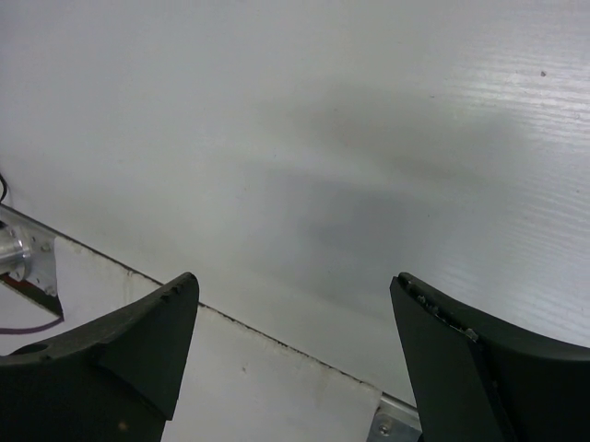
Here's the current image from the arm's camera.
In this image, the depth of the point at (228, 121) is roughly 283 mm.
From the viewpoint of this photo, the point at (378, 264) is 254 mm away.
The point at (502, 206) lies at roughly 210 mm from the camera.
The point at (118, 330) sits 88 mm from the camera.
